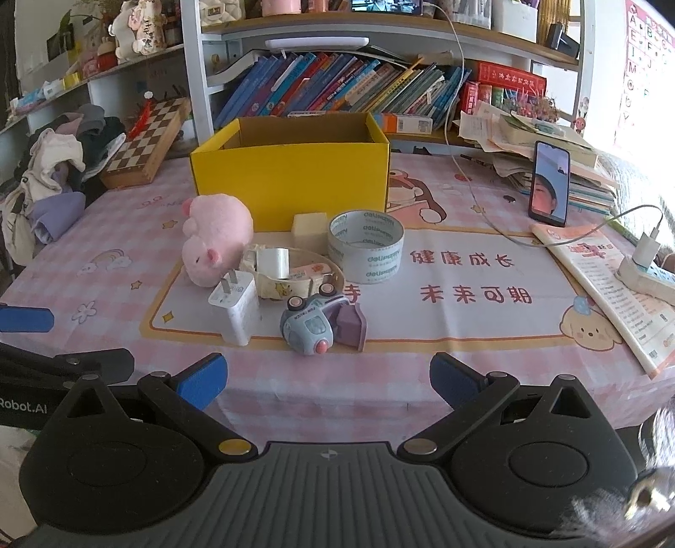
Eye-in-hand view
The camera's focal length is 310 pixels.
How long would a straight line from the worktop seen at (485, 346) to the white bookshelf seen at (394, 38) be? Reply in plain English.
The distance is about 817 mm.
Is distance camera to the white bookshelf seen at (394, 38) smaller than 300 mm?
no
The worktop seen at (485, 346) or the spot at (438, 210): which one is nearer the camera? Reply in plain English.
That would be the worktop seen at (485, 346).
